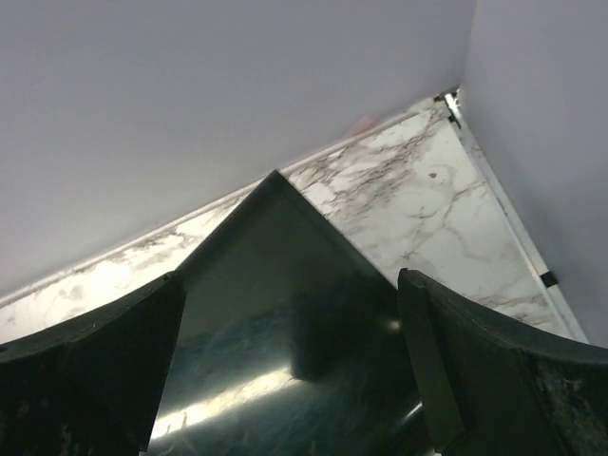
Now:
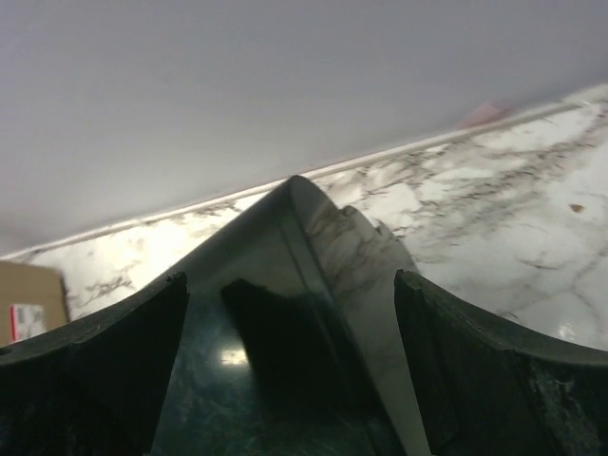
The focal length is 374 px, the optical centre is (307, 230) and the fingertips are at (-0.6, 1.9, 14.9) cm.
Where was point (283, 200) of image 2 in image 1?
[271, 190]
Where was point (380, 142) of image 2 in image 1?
[294, 154]
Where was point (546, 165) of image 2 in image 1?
[409, 152]
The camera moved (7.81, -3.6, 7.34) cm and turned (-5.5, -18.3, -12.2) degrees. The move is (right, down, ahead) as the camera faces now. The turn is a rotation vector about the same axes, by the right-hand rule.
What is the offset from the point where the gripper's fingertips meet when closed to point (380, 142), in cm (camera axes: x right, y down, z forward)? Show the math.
In image 1: (294, 154)
Lens distortion: small
With the camera's turn undone = (294, 154) rotated by (5.5, 18.3, 12.2) degrees = (439, 123)
Disparity in x = 439 − 380 = 59 px
Pixels from centre = 439 − 307 = 132 px
Depth = (focal length × move right − pixels from centre × move ahead) ÷ disparity = (374 × 7.81 − 132 × 7.34) ÷ 59 = (2920.94 − 968.88) ÷ 59 = 1952.06 ÷ 59 = 33.1 cm
Right of the camera = (x − centre x) × depth ÷ focal length = (380 − 307) × 33.1 ÷ 374 = 6.5 cm
Down from the camera = (y − centre y) × depth ÷ focal length = (142 − 230) × 33.1 ÷ 374 = -7.8 cm
From the fingertips = (right, down, depth) − fingertips = (6.5, -7.8, 33.1) − (-0.6, 1.9, 14.9) = (7.1, -9.7, 18.2) cm
Would closing now pinch that exact spot? no
